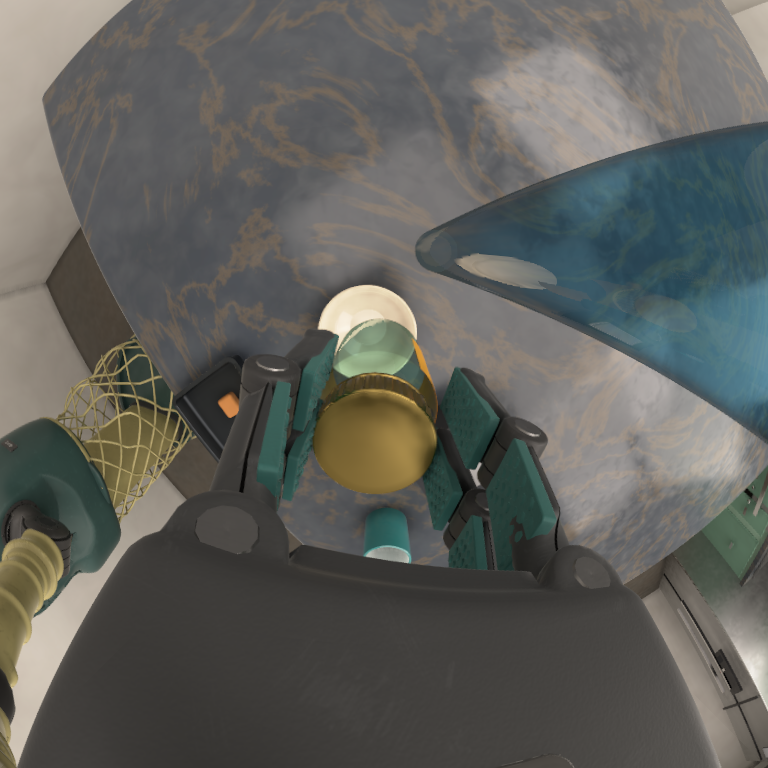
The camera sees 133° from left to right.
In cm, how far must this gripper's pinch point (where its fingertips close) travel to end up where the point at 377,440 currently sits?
0.8

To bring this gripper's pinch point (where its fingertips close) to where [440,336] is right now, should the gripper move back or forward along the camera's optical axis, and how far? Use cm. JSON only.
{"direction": "forward", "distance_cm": 31.9}

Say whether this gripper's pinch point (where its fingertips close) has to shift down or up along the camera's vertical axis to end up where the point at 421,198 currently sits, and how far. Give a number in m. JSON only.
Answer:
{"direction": "up", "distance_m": 0.252}

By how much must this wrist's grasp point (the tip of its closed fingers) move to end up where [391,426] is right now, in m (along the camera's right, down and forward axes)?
(0.004, 0.002, -0.001)

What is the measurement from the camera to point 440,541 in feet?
1.978

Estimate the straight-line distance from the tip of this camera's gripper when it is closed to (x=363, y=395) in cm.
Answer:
1.4

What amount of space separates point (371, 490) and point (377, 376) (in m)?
0.050

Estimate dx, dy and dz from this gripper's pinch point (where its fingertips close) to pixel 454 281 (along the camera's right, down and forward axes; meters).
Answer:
(0.094, -0.151, 0.291)

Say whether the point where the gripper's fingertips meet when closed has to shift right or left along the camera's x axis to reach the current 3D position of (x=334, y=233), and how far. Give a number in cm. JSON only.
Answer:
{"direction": "left", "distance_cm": 6.3}

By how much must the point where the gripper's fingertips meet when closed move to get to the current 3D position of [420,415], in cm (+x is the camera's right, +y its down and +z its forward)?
(1.5, -0.3, -0.3)

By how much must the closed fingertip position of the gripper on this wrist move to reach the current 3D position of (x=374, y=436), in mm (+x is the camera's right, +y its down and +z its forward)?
(-3, 6, 1)

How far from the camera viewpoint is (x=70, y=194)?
1.086 feet

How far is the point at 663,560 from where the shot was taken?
7.299ft

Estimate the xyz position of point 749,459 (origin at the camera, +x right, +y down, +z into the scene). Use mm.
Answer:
(1207, 249, 586)

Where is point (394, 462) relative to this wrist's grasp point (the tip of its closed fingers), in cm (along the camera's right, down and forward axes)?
(0.5, 1.7, 0.5)

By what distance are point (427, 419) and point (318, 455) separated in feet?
0.154

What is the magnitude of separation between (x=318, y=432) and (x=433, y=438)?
0.046 metres

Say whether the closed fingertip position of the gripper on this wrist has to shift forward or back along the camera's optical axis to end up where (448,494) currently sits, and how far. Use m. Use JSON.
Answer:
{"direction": "back", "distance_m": 0.018}

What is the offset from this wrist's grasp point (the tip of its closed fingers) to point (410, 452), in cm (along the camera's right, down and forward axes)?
(1.1, 1.3, 0.3)

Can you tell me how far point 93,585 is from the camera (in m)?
0.879
